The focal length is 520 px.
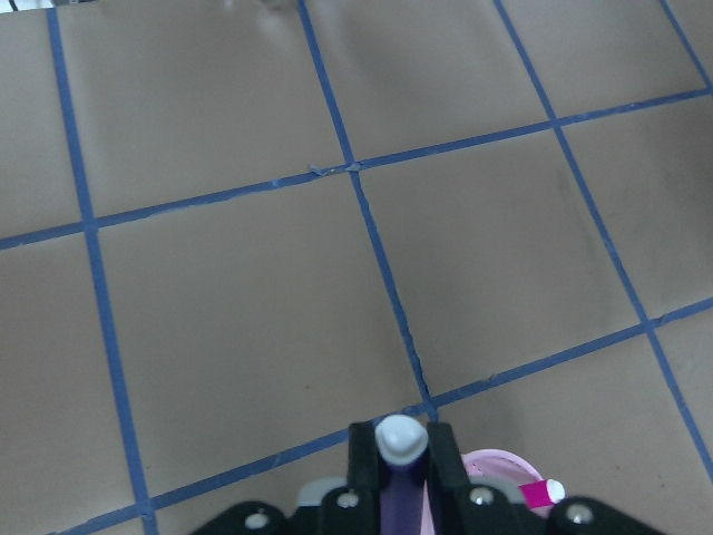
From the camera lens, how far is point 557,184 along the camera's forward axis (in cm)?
55.7

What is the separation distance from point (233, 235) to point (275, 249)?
0.132 ft

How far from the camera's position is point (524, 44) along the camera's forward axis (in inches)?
23.95

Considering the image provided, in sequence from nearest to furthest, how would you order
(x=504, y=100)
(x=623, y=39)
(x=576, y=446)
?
(x=576, y=446) → (x=504, y=100) → (x=623, y=39)

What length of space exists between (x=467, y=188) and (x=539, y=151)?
10.3cm

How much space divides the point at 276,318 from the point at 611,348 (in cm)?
32.7

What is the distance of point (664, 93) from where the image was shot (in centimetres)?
62.5

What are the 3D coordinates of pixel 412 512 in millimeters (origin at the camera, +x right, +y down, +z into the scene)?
(11, 52, 111)

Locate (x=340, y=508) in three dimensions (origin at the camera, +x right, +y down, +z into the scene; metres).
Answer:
(-0.004, 0.051, 0.110)

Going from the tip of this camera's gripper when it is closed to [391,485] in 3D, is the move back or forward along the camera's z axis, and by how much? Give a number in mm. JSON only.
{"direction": "back", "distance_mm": 31}

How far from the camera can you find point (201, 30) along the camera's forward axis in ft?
1.75

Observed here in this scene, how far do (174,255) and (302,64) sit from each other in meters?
0.24

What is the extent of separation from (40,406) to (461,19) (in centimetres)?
57.8

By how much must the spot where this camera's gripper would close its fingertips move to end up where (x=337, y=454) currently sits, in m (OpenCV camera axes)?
(-0.031, 0.097, 0.273)

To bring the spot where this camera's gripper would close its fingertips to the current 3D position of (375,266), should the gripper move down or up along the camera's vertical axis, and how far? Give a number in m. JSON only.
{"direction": "up", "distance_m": 0.060}

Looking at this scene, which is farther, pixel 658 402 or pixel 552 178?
pixel 552 178

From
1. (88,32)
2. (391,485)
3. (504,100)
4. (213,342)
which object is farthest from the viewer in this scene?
(504,100)

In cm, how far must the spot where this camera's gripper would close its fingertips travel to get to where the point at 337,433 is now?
29.2

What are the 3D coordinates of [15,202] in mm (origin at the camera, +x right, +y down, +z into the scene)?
(-300, -59, 448)

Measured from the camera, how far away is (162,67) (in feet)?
1.68

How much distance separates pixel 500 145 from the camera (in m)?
0.56

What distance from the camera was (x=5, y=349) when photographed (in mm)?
412

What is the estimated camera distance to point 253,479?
0.42 m

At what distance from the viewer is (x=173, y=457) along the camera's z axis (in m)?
0.41

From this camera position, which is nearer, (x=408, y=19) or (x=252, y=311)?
(x=252, y=311)

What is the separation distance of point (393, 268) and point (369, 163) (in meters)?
0.11

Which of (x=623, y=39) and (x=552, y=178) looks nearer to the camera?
(x=552, y=178)
